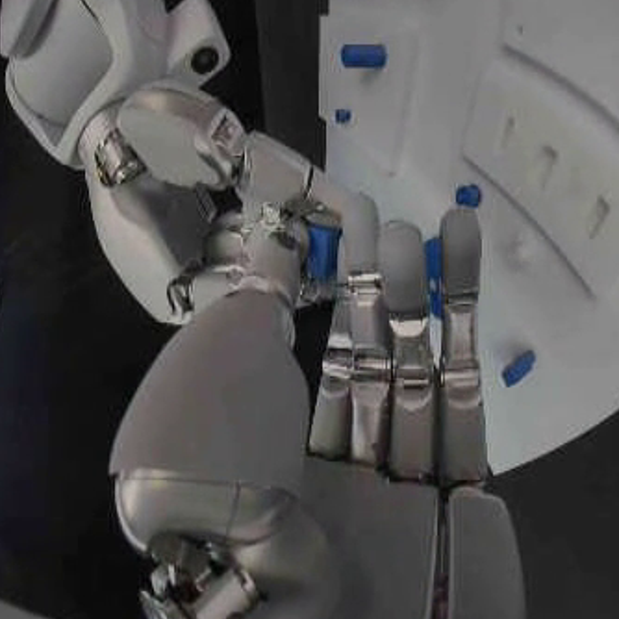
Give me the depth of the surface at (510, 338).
About 14.5 centimetres
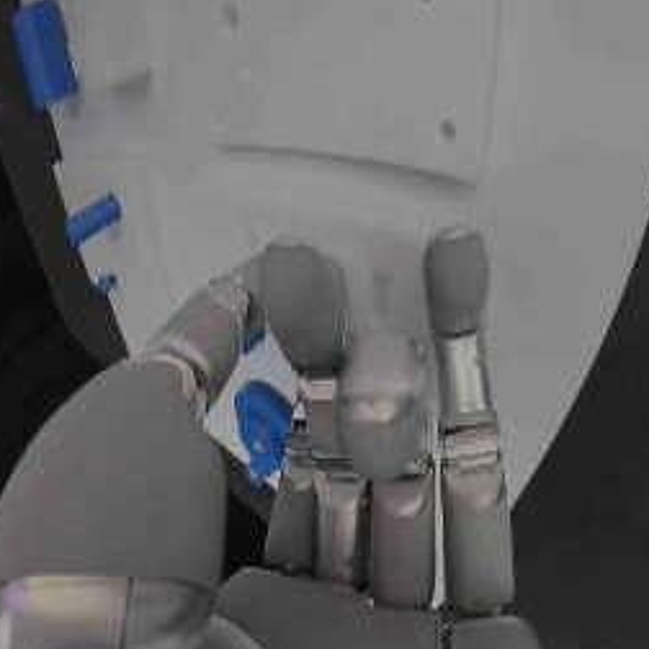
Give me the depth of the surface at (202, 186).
About 16.0 centimetres
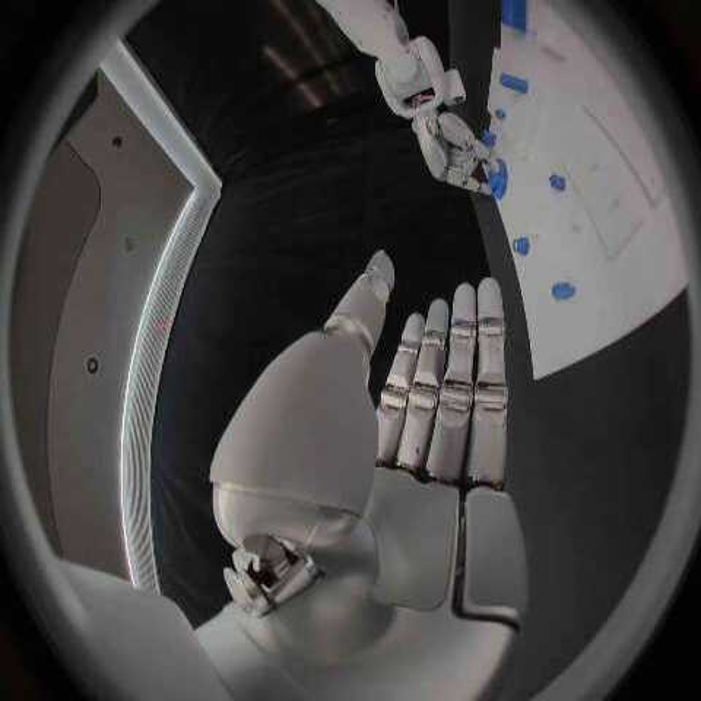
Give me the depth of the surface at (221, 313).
About 93.3 centimetres
